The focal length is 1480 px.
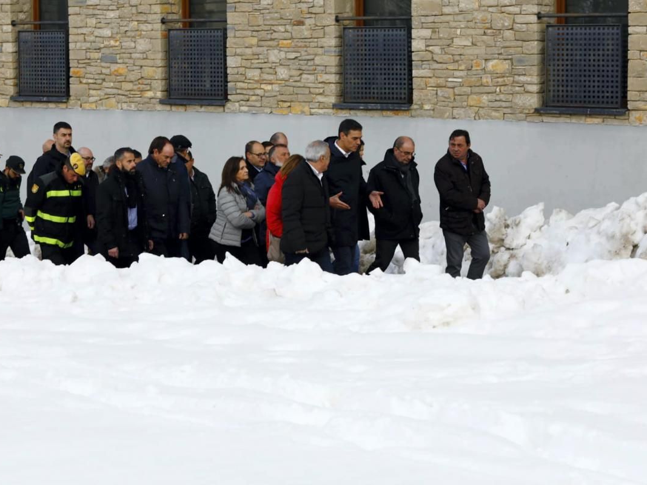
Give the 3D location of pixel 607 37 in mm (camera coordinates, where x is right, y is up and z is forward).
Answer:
(3069, 2215, 16019)

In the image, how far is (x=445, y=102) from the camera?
55.2 ft

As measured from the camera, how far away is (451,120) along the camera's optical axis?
55.1 feet

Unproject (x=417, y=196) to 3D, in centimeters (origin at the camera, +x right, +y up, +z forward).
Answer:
(81, 39, 1270)

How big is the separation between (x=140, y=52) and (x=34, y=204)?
7.11m

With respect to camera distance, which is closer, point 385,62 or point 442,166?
point 442,166

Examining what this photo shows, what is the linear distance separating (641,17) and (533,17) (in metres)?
1.25

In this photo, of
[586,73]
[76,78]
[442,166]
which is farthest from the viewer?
[76,78]

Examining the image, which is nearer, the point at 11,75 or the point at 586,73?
the point at 586,73

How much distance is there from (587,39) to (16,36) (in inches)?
335

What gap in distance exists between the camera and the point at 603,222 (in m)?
14.0

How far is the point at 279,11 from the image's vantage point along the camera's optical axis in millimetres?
17855

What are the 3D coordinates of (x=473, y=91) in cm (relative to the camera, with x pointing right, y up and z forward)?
(168, 169, 1660)

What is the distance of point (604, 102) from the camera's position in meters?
16.0

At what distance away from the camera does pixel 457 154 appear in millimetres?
12544

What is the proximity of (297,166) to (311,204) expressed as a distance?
313 millimetres

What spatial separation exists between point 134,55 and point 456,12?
4.78 m

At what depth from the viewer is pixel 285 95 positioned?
1804 centimetres

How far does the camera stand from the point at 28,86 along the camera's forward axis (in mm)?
20722

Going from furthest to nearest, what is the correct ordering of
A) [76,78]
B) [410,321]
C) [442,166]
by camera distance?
[76,78]
[442,166]
[410,321]

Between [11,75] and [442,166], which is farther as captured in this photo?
[11,75]

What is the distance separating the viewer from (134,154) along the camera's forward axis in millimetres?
12499

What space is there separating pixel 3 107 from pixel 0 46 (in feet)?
2.79
